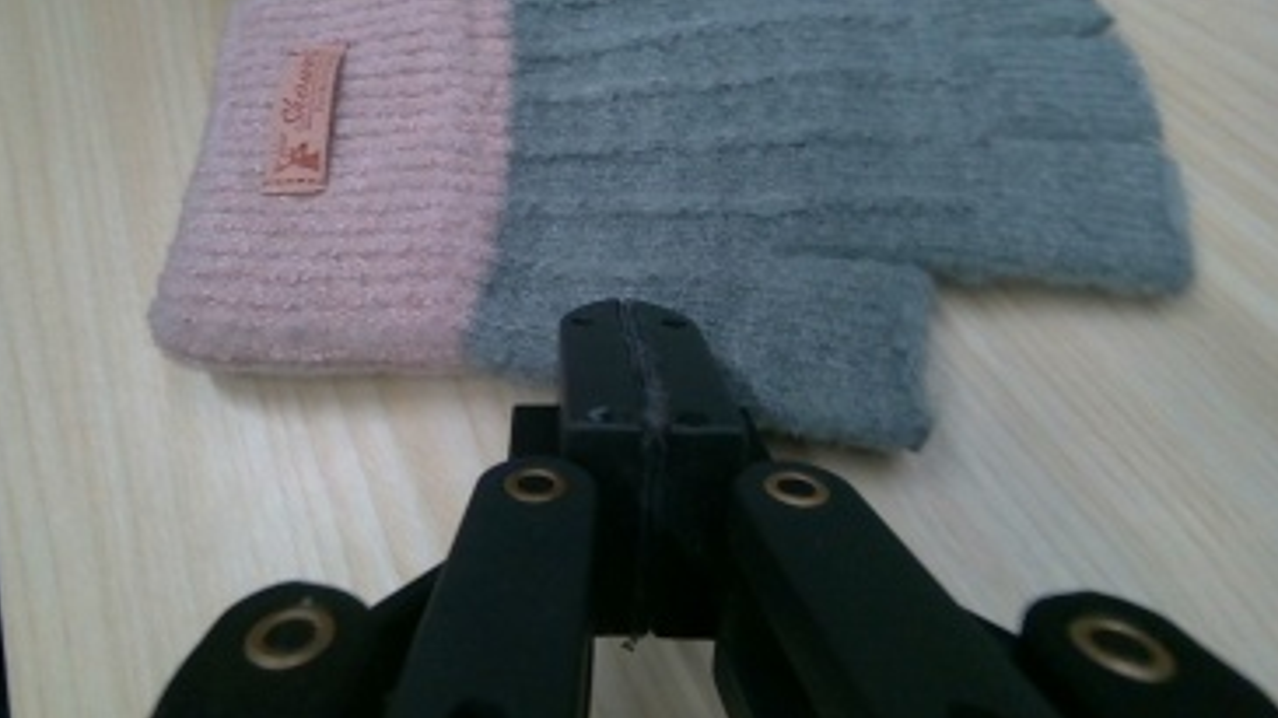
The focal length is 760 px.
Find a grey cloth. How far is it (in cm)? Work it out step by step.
Position in the image: (831, 96)
Endpoints: (512, 166), (1171, 166)
Apparent size = 1171 − 512 = 659 px
Actual size ≈ 10.4 cm
Distance from the camera = focal length × actual size / apparent size = 760 × 10.4 / 659 = 12.0 cm
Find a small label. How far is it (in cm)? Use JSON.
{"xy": [313, 71], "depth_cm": 13.9}
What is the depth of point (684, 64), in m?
0.119
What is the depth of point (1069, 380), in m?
0.110
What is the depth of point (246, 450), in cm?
12.4
